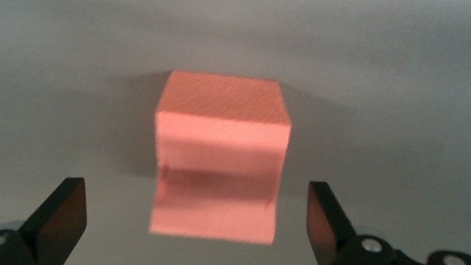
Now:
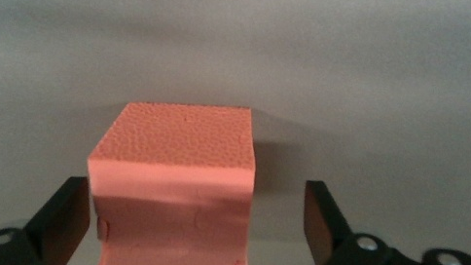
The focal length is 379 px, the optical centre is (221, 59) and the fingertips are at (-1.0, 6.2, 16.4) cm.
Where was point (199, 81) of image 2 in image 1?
[234, 56]
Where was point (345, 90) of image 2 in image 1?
[358, 70]
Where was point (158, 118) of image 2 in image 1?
[203, 84]
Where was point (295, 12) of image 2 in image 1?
[321, 1]
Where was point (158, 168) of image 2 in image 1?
[213, 122]
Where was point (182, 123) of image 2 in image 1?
[224, 89]
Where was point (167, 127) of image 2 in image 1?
[213, 91]
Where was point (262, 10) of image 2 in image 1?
out of view
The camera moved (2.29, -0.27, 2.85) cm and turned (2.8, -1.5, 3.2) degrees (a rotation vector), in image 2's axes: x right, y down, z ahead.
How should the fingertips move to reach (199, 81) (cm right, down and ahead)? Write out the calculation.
Match in image 1: (234, 56)
Lens distortion: small
Without the rotation = (234, 56) rotated by (-2.8, 1.5, -3.2) degrees = (244, 74)
Disparity in x = 244 - 199 = 45 px
Pixels from centre = 244 - 221 = 23 px
Depth = (focal length * move right - pixels from centre * move ahead) / disparity = (379 * 2.29 - 23 * 2.85) / 45 = (867.91 - 65.55) / 45 = 802.36 / 45 = 17.8 cm
Right of the camera = (x - centre x) * depth / focal length = (199 - 221) * 17.8 / 379 = -1.0 cm
Down from the camera = (y - centre y) * depth / focal length = (81 - 59) * 17.8 / 379 = 1.0 cm
From the fingertips = (right, down, depth) - fingertips = (-1.0, 1.0, 17.8) - (-1.0, 6.2, 16.4) = (0.0, -5.2, 1.4) cm
Between the fingers? no
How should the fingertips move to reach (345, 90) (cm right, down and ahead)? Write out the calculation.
Match in image 1: (358, 70)
Lens distortion: small
Without the rotation = (358, 70) rotated by (-2.8, 1.5, -3.2) degrees = (371, 81)
Disparity in x = 371 - 345 = 26 px
Pixels from centre = 371 - 221 = 150 px
Depth = (focal length * move right - pixels from centre * move ahead) / disparity = (379 * 2.29 - 150 * 2.85) / 26 = (867.91 - 427.5) / 26 = 440.41 / 26 = 16.9 cm
Right of the camera = (x - centre x) * depth / focal length = (345 - 221) * 16.9 / 379 = 5.5 cm
Down from the camera = (y - centre y) * depth / focal length = (90 - 59) * 16.9 / 379 = 1.4 cm
From the fingertips = (right, down, depth) - fingertips = (5.5, 1.4, 16.9) - (-1.0, 6.2, 16.4) = (6.5, -4.8, 0.5) cm
Between the fingers? no
